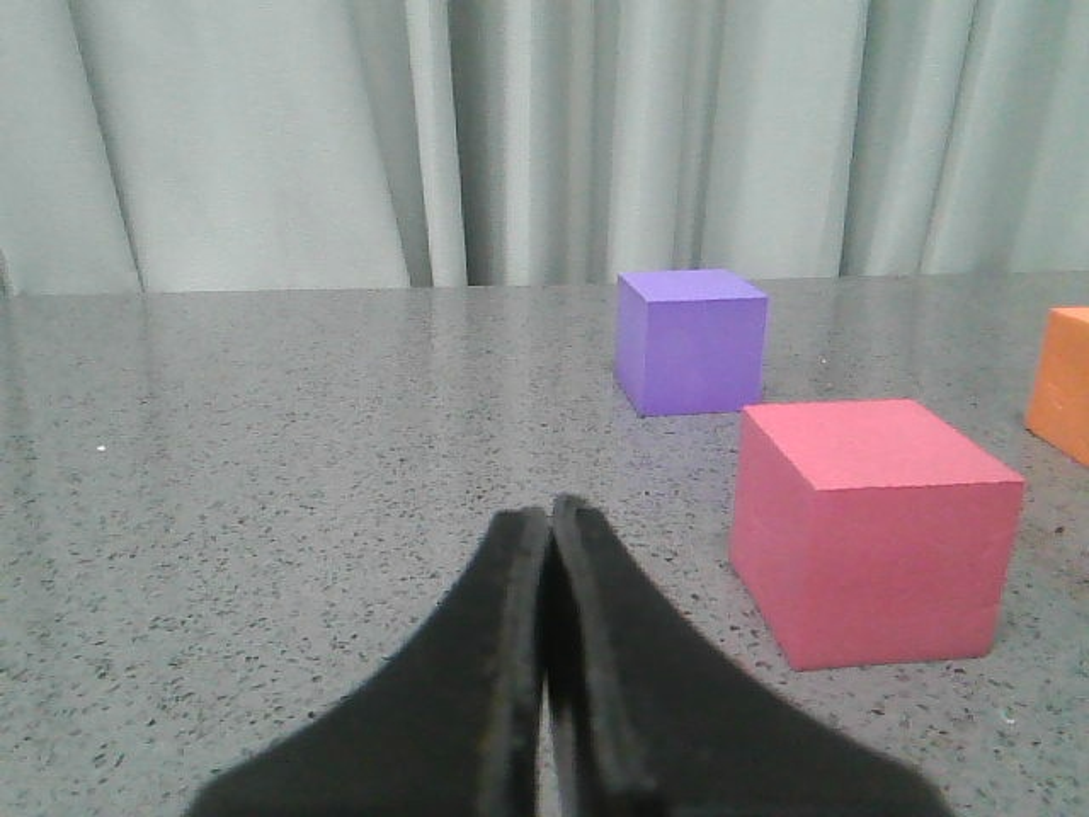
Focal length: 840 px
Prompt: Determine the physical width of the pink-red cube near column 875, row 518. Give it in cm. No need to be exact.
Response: The pink-red cube near column 875, row 518 has a width of 9 cm.

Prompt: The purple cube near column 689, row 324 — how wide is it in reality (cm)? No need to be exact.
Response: To fit around the purple cube near column 689, row 324, the fingers should spread 8 cm.

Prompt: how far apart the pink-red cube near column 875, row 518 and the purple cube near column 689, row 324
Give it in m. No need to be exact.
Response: The purple cube near column 689, row 324 lies at a distance from the pink-red cube near column 875, row 518 of about 0.18 m.

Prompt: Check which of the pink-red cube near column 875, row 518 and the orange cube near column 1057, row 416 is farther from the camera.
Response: Ranking the pink-red cube near column 875, row 518 and the orange cube near column 1057, row 416 by depth, the farther comes out as the orange cube.

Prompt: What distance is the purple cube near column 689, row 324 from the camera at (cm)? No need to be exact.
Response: The purple cube near column 689, row 324 is at a depth of 40 cm.

